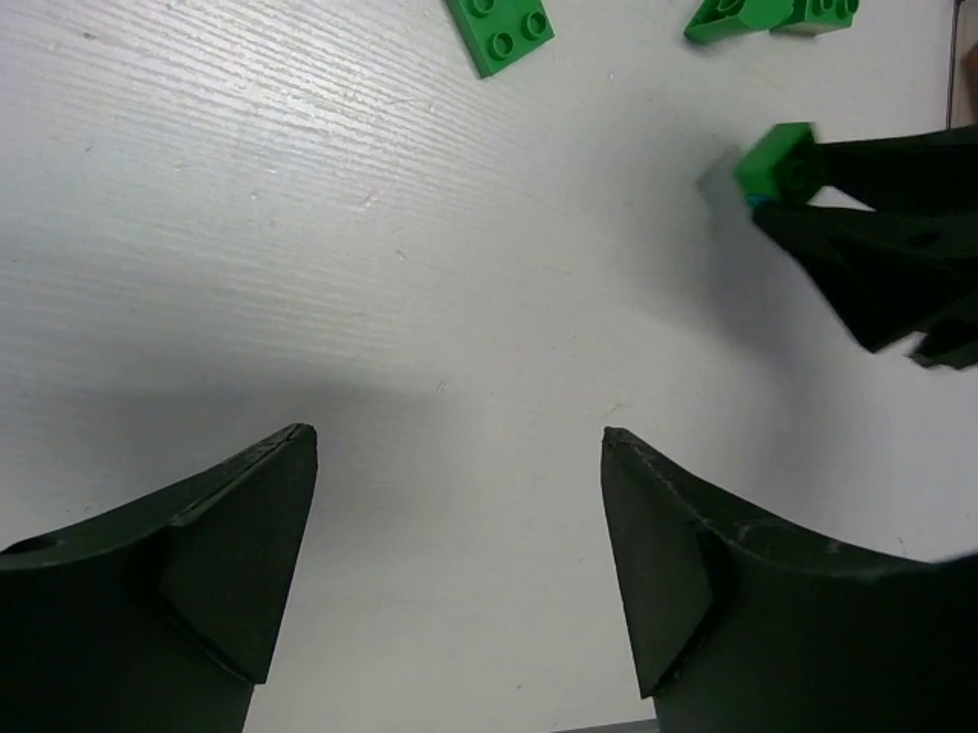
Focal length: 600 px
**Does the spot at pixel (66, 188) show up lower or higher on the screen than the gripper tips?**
higher

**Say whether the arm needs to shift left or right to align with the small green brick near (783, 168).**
right

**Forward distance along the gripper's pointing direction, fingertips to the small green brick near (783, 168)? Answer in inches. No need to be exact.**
6 inches

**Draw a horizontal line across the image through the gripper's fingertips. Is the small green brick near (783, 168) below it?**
no

